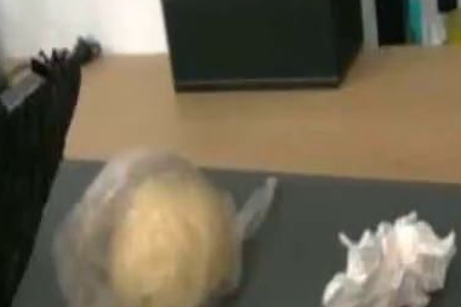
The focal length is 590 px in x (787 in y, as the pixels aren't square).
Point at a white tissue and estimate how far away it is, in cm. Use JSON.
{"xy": [397, 262], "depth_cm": 32.3}
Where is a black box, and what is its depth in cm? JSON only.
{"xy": [272, 20], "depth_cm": 62.5}
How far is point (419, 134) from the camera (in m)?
0.495
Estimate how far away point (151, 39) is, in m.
0.859
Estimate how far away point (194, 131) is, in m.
0.590
